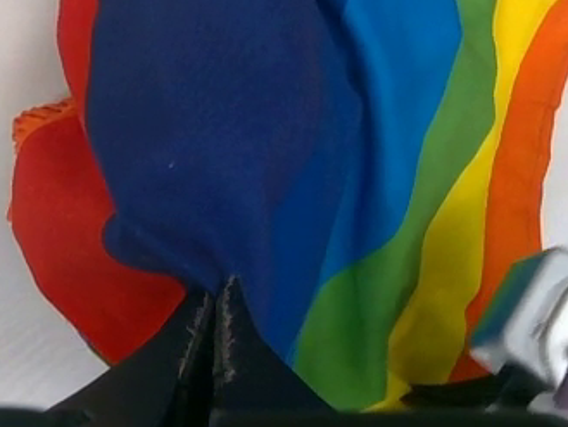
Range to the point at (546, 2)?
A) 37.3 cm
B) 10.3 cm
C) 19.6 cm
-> A) 37.3 cm
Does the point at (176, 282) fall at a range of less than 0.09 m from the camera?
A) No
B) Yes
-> A) No
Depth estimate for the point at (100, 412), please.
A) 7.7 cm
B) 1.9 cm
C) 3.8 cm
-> A) 7.7 cm
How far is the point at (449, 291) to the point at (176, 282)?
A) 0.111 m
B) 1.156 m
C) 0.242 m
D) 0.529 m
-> C) 0.242 m
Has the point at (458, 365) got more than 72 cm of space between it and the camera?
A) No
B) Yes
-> A) No
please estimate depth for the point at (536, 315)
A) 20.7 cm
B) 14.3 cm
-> A) 20.7 cm
